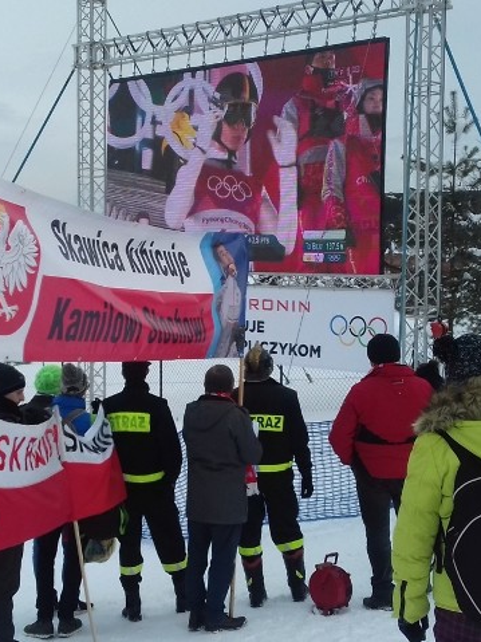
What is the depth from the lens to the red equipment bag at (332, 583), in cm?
495.3
